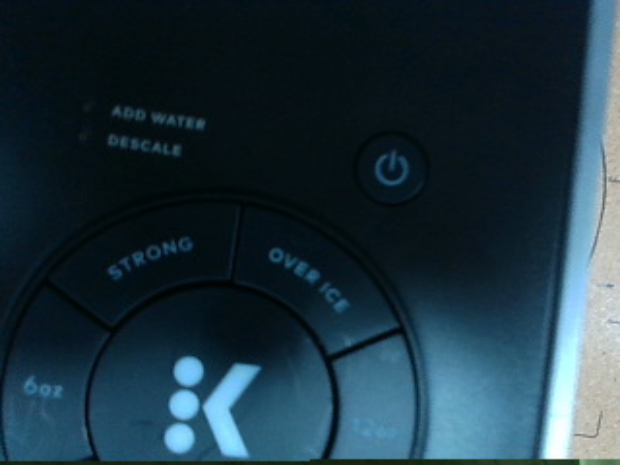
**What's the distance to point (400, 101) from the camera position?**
Point (400, 101) has a depth from the camera of 9.9 cm.

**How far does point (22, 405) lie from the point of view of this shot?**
Point (22, 405) lies at roughly 9.3 cm from the camera.

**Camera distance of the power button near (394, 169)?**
The estimated depth of the power button near (394, 169) from the camera is 9.9 cm.

